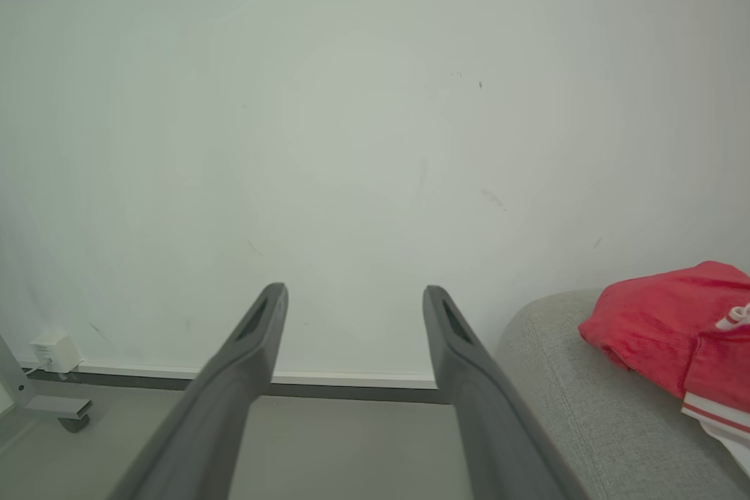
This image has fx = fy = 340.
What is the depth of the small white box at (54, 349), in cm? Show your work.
Real span ≈ 11.1 cm
Edges: (46, 333), (66, 372)
Apparent span = √((66 - 46)² + (372 - 333)²) = 44 px
Distance from the camera = focal length · real span / apparent span = 340 · 11.1 / 44 = 85.8 cm
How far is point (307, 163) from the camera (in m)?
0.565
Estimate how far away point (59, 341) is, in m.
0.841
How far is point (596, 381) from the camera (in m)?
0.307
